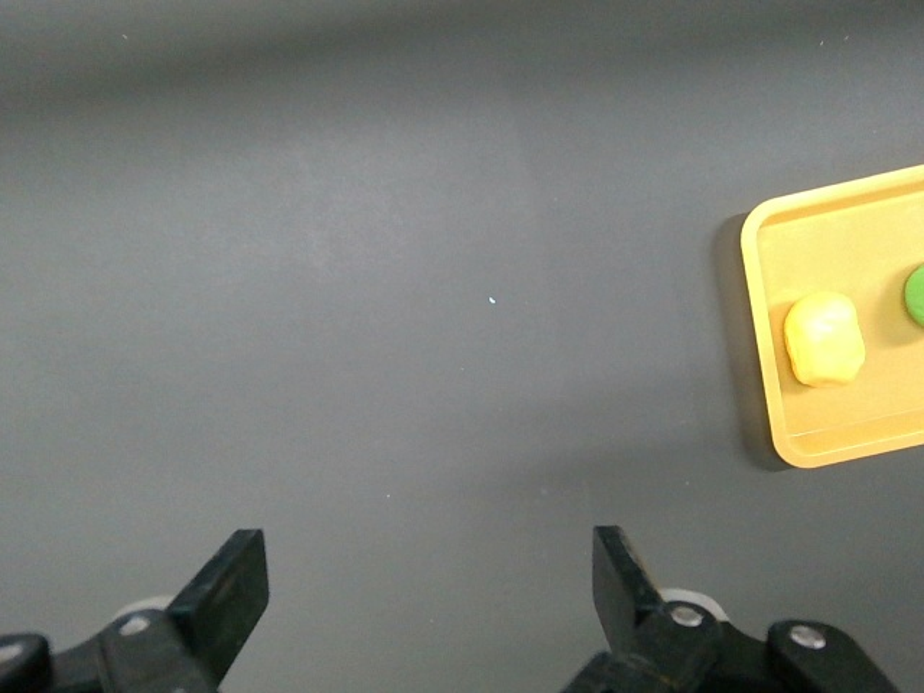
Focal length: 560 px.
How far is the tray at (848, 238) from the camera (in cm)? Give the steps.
Real span ≈ 26.8 cm
Edge pixels: (828, 186), (872, 454)
Span in the image = sqrt((872 - 828)^2 + (454 - 186)^2) = 272 px
Distance = focal length * real span / span in the image = 560 * 26.8 / 272 = 55.2 cm
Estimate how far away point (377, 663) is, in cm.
60.3
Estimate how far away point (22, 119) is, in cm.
53.7
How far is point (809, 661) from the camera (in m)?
0.091
